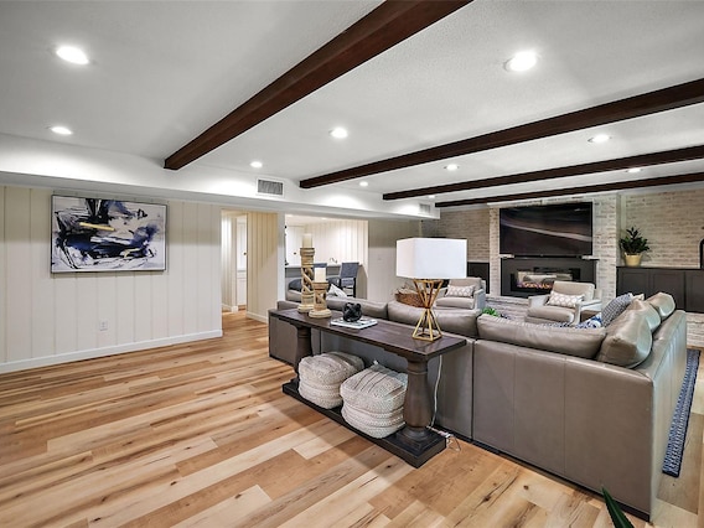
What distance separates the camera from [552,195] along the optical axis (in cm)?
615

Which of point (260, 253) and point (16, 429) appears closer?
point (16, 429)

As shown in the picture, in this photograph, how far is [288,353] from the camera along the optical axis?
14.0 feet

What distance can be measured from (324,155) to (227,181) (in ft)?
4.73

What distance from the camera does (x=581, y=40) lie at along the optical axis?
1763 mm

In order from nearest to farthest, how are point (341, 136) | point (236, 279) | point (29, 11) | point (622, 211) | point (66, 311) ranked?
point (29, 11)
point (341, 136)
point (66, 311)
point (622, 211)
point (236, 279)

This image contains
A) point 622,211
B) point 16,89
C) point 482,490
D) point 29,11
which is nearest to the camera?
point 29,11

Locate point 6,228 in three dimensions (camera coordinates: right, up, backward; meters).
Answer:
(-3.68, 0.38, -4.10)

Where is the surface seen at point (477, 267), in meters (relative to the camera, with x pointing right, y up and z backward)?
(2.90, -0.07, -8.30)

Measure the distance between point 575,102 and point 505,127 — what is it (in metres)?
0.61

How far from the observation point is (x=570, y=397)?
2014 millimetres

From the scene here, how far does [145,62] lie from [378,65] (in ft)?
4.25

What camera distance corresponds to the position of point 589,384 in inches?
76.7

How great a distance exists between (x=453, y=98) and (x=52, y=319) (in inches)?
191

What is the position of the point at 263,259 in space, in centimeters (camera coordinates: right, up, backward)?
(-161, 8, -683)

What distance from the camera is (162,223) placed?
16.5ft

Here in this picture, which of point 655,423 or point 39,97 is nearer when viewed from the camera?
point 655,423

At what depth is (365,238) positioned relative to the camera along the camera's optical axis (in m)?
8.33

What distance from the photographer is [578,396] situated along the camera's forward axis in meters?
1.99

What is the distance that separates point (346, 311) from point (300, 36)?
1937 mm

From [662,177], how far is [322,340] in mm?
5212

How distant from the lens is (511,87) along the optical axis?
90.5 inches

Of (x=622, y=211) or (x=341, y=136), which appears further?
(x=622, y=211)
